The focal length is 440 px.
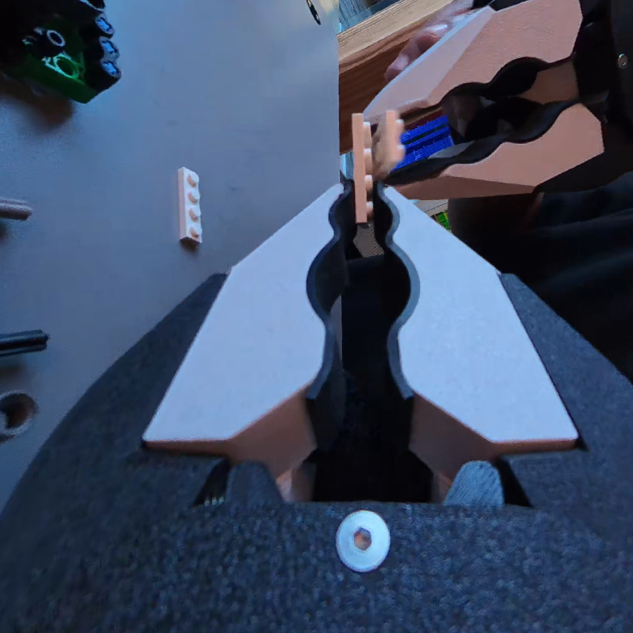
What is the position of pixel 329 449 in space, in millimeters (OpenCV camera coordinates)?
(8, 57, 215)

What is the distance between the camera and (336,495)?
21.7 cm

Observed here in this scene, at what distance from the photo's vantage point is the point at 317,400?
0.074 metres

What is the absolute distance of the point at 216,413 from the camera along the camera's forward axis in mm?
74

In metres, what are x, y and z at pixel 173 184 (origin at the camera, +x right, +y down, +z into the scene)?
(-0.054, -0.053, 0.173)

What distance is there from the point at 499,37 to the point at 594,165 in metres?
0.069

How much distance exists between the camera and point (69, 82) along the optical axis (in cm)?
12.7

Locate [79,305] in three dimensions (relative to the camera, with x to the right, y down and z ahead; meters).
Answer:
(-0.062, -0.005, 0.127)

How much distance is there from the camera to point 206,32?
0.750ft

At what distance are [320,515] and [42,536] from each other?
34 millimetres

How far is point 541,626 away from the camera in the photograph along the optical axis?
1.88 inches

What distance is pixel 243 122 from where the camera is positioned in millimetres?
238

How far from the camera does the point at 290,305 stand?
9.0 cm

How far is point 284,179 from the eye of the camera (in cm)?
26.6
